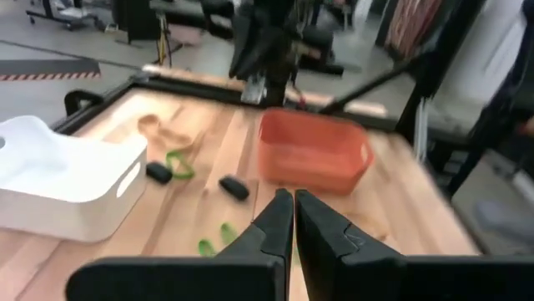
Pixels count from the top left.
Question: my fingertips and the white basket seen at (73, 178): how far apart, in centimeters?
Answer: 42.7

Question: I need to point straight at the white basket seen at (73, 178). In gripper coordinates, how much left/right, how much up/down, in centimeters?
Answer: left: 30.8; down: 11.9

